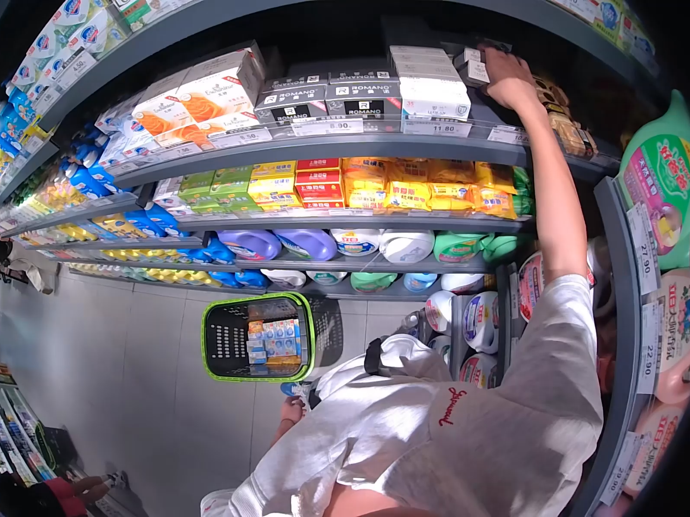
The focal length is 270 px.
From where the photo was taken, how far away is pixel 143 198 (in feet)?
1.714

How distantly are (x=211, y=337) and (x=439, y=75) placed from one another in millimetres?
1266

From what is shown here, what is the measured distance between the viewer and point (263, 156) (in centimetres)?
51.3

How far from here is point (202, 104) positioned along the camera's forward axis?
0.926ft

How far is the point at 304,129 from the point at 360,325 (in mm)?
1214

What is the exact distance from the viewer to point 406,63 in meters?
0.316

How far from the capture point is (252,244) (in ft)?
2.923

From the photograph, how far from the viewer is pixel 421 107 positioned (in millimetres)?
302

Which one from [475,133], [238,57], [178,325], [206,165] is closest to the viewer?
[238,57]

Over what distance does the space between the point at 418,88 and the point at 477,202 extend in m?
0.326

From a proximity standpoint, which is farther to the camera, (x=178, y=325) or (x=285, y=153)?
(x=178, y=325)

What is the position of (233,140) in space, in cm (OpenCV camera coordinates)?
(-17.1, -18.8, 36.3)

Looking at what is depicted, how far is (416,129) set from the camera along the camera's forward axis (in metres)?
0.337

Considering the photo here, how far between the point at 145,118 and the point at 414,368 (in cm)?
64.8

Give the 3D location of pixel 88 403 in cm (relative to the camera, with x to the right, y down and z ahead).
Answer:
(-201.2, 122.5, 112.6)

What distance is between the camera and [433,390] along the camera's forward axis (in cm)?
27.1

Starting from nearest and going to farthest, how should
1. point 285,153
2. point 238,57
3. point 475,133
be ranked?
point 238,57 < point 475,133 < point 285,153

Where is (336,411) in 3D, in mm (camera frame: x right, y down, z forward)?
(-7, 242, 372)

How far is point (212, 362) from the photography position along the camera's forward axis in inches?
40.70

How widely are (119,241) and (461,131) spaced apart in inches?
49.39

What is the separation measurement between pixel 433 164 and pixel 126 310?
2155 millimetres

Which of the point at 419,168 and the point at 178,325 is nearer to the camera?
the point at 419,168
